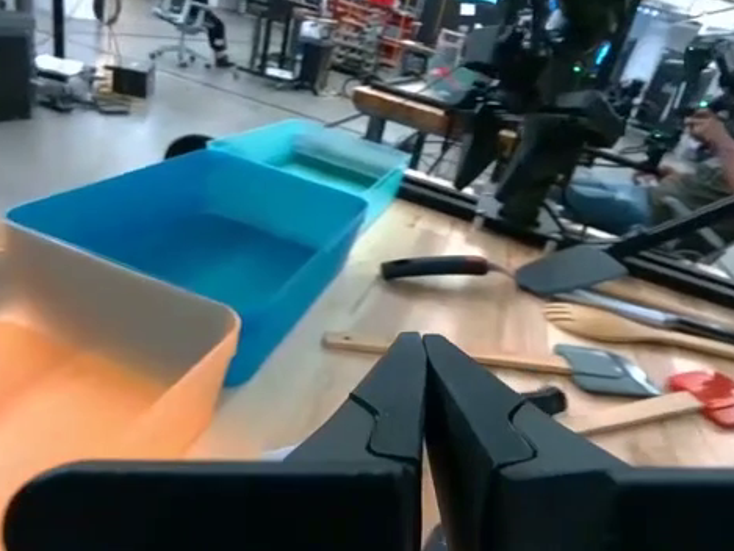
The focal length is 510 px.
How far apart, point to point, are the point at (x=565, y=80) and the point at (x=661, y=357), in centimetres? 29.1 cm
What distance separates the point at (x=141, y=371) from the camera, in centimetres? 30.7 cm
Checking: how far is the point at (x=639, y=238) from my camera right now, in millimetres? 694 mm
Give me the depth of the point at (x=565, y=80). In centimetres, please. 44.4 cm
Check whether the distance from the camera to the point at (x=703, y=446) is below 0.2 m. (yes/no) No
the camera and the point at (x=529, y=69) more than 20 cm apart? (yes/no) Yes
